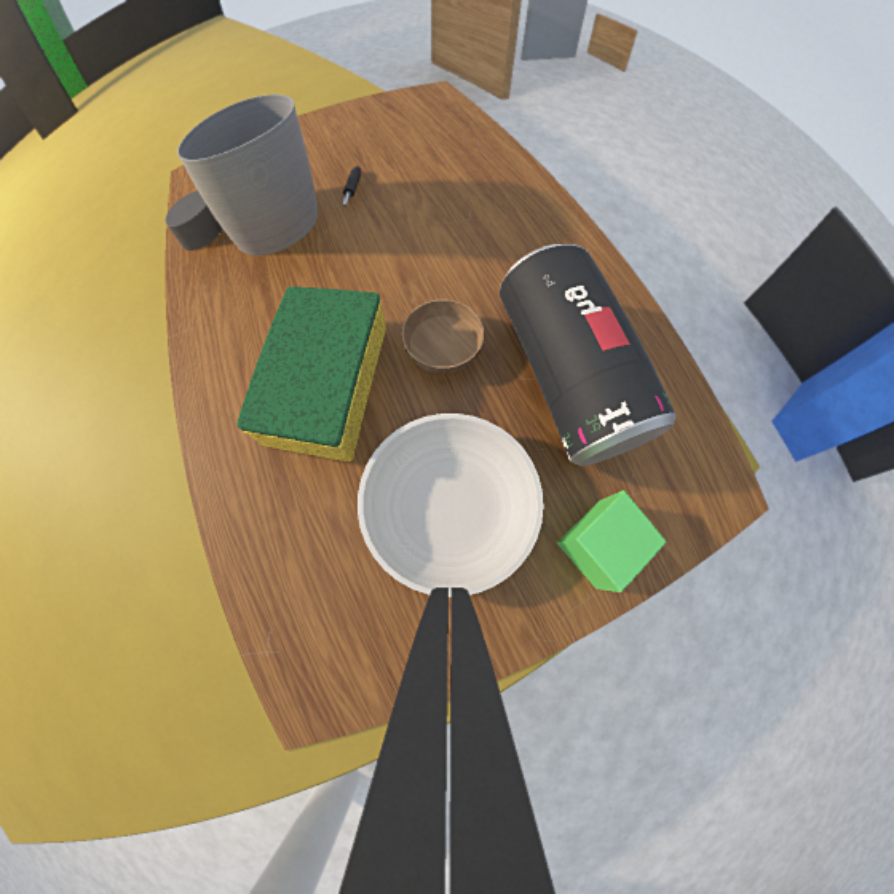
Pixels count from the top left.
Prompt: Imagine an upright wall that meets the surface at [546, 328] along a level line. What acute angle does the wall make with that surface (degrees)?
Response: About 37°.

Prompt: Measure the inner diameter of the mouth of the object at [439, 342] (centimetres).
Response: About 4.9 centimeters.

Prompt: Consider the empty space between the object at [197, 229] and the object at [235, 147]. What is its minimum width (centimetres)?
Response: About 1.3 centimeters.

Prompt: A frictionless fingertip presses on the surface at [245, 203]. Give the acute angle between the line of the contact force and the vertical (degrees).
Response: About 88°.

